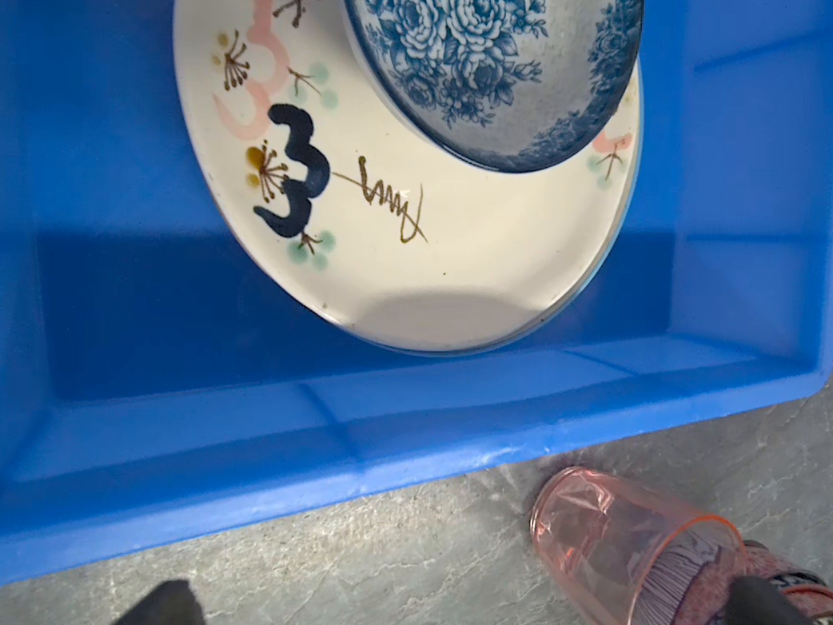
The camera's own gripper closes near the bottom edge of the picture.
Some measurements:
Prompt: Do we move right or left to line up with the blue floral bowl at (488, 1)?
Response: right

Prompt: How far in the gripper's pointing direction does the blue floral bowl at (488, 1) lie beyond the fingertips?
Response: roughly 18.8 cm

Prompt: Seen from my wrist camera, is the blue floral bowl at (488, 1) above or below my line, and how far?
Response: 9.3 cm up

